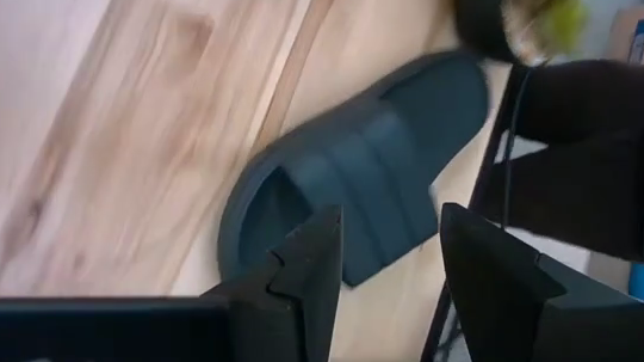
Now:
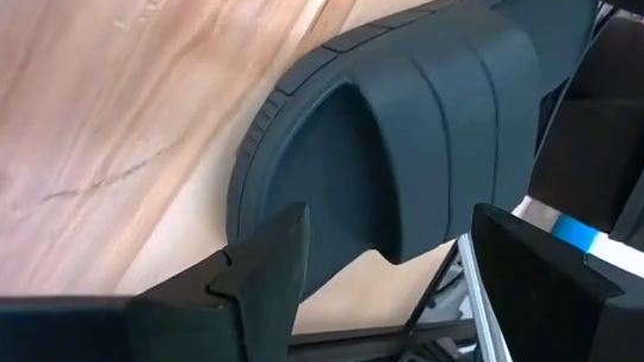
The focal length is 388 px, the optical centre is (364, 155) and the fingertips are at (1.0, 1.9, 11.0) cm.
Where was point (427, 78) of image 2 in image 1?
[329, 155]
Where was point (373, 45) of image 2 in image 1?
[295, 140]
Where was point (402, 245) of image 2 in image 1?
[349, 274]
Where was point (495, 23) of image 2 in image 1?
[374, 109]
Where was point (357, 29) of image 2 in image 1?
[288, 131]
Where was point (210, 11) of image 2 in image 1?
[190, 141]
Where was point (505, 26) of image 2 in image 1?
[379, 111]
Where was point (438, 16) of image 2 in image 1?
[336, 112]
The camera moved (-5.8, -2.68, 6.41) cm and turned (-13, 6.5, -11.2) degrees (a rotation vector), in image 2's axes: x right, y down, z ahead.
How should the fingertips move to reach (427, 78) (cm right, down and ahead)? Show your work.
Same point in image 1: (329, 155)
Lens distortion: small
Without the rotation = (329, 155) rotated by (13, -6.5, 11.2) degrees = (292, 53)
Parallax in x = 292 - 427 = -135 px
Pixels from centre = 292 - 364 = -72 px
Depth = (focal length * move right - pixels from centre * move ahead) / parallax = (388 * (-5.8) - (-72) * 6.41) / (-135) = (-2250.4 - (-461.52)) / (-135) = -1788.88 / (-135) = 13.3 cm
Right of the camera = (x - centre x) * depth / focal length = (427 - 364) * 13.3 / 388 = 2.2 cm
Down from the camera = (y - centre y) * depth / focal length = (78 - 155) * 13.3 / 388 = -2.6 cm
From the fingertips = (right, down, depth) - fingertips = (2.2, -2.6, 13.3) - (1.0, 1.9, 11.0) = (1.2, -4.5, 2.3) cm
Between the fingers? no
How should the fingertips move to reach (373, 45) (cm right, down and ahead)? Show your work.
Same point in image 1: (295, 140)
Lens distortion: small
Without the rotation = (295, 140) rotated by (13, -6.5, 11.2) degrees = (258, 29)
Parallax in x = 258 - 373 = -115 px
Pixels from centre = 258 - 364 = -106 px
Depth = (focal length * move right - pixels from centre * move ahead) / parallax = (388 * (-5.8) - (-106) * 6.41) / (-115) = (-2250.4 - (-679.46)) / (-115) = -1570.94 / (-115) = 13.7 cm
Right of the camera = (x - centre x) * depth / focal length = (373 - 364) * 13.7 / 388 = 0.3 cm
Down from the camera = (y - centre y) * depth / focal length = (45 - 155) * 13.7 / 388 = -3.9 cm
From the fingertips = (right, down, depth) - fingertips = (0.3, -3.9, 13.7) - (1.0, 1.9, 11.0) = (-0.7, -5.8, 2.7) cm
Between the fingers? no
